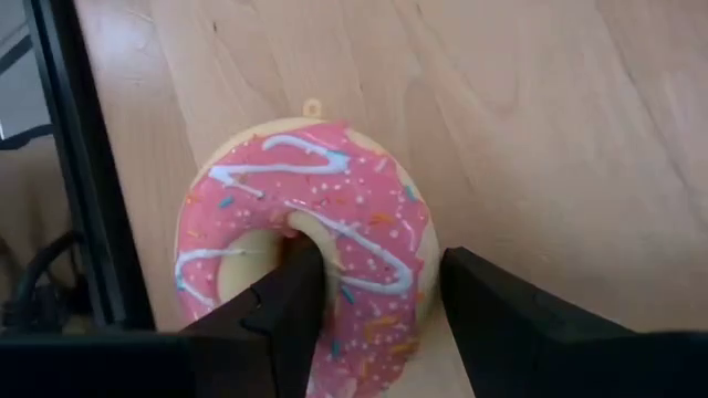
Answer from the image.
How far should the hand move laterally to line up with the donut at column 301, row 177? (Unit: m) 0.024 m to the left.
